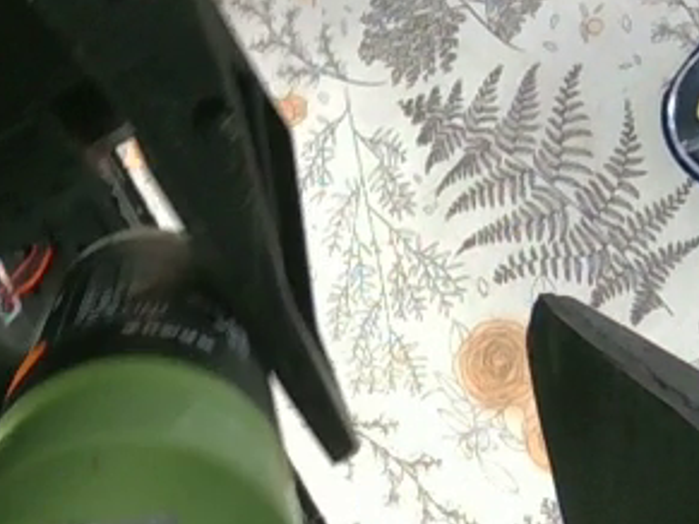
Operator: Find the depth of the spot at column 697, row 188. Use centimeters.
Robot: approx. 44.9 centimetres
Operator: Is the spot at column 596, row 304 more in the foreground than the spot at column 198, row 80?
Robot: no
Operator: Out of the spot at column 385, row 460 and the spot at column 104, row 356, which is closer in?
Robot: the spot at column 104, row 356
Operator: In terms of distance from the camera, does the spot at column 27, row 484 exceed the spot at column 445, row 304?
Robot: no
Operator: The spot at column 596, row 304 to the spot at column 198, row 80, how far, in centimeters?
Robot: approx. 32.5 centimetres
